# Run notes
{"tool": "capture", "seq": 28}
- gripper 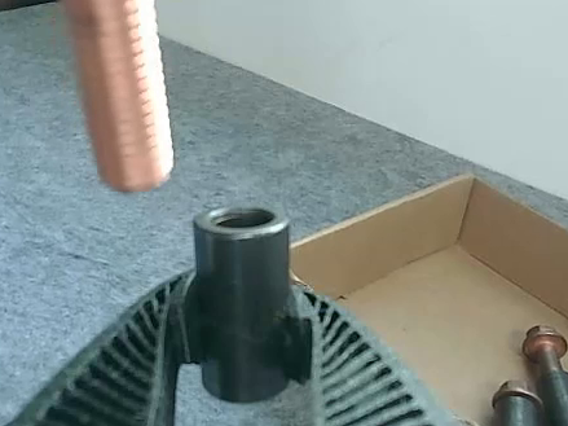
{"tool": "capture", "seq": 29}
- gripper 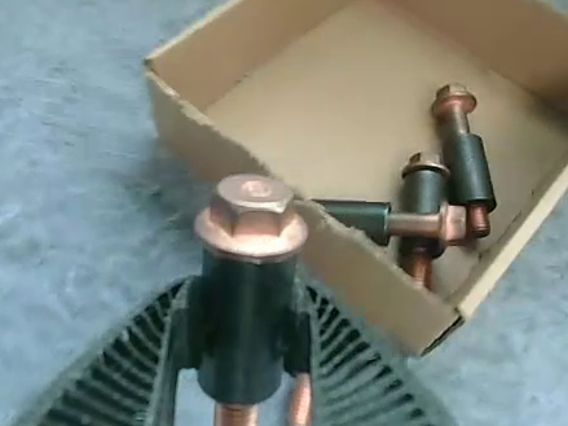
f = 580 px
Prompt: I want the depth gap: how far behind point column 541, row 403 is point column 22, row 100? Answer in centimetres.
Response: Roughly 5.1 cm farther from the camera.

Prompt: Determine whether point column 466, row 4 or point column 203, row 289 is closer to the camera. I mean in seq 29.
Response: Looks like point column 203, row 289.

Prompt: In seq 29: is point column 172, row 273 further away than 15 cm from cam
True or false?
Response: true

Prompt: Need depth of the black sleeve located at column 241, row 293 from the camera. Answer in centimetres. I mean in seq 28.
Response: Maybe 10.9 cm.

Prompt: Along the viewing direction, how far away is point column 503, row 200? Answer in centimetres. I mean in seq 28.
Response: That's 33.9 cm.

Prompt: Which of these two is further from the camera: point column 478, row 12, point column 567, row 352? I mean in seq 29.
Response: It's point column 478, row 12.

